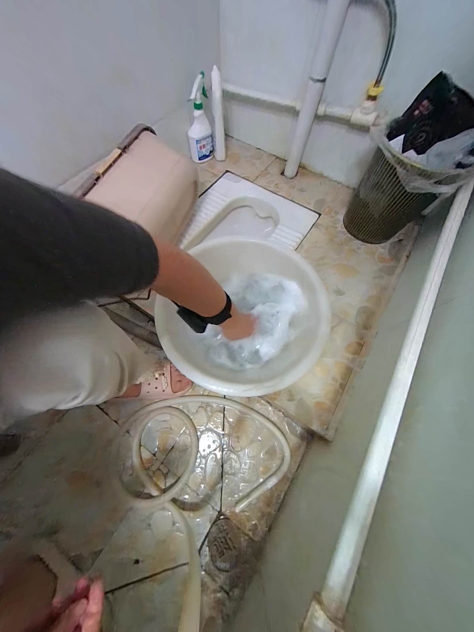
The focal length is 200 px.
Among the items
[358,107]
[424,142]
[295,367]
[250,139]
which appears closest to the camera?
[295,367]

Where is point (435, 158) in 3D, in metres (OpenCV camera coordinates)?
(0.489, -0.387, 0.490)

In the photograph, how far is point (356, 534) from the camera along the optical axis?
9.13 inches

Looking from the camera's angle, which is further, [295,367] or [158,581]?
[158,581]

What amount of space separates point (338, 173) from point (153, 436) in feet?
3.657

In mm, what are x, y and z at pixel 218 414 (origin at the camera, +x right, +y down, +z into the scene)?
(-53, 279, 566)

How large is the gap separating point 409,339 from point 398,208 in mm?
459

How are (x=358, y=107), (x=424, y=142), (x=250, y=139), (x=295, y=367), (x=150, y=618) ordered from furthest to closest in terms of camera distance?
(x=250, y=139) → (x=358, y=107) → (x=424, y=142) → (x=150, y=618) → (x=295, y=367)

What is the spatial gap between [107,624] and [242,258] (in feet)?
2.737

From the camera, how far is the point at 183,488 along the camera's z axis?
50.9cm

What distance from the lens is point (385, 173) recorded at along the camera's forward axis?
519 millimetres

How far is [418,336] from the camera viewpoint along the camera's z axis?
0.333 meters

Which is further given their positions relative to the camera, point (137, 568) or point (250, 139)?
point (250, 139)

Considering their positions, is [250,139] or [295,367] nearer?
[295,367]

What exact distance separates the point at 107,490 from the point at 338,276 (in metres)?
0.867

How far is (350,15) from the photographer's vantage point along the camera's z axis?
480 millimetres

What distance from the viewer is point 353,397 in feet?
1.580

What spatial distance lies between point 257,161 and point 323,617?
3.730 feet

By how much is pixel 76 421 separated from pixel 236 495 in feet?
1.555

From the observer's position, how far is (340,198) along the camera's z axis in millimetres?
751

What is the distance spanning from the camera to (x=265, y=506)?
49.2cm

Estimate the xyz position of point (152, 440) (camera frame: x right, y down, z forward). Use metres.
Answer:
(-0.229, 0.338, 0.542)

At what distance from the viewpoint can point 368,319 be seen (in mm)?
566
